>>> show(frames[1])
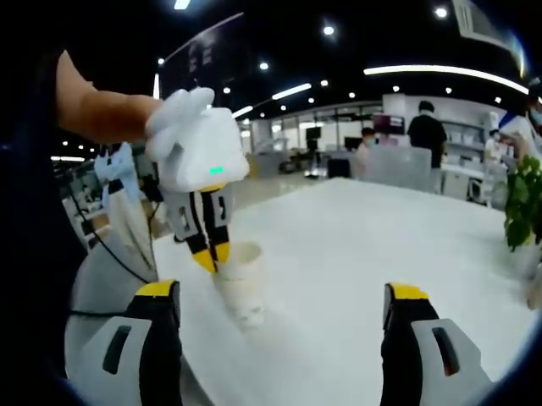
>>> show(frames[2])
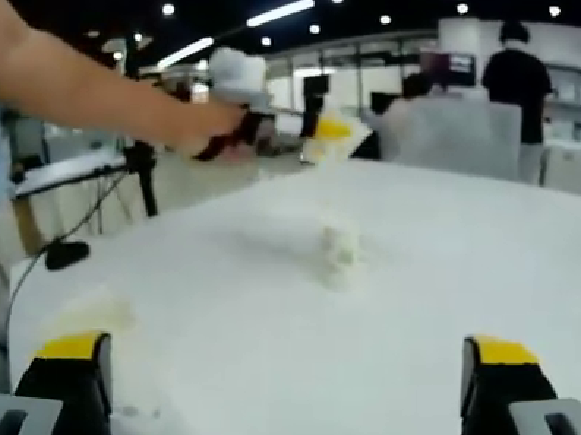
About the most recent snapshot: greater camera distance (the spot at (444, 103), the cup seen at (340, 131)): the spot at (444, 103)
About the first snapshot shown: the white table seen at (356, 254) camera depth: 40 centimeters
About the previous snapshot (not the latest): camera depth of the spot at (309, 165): 575 centimeters
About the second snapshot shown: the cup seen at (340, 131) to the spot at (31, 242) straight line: 190 centimeters
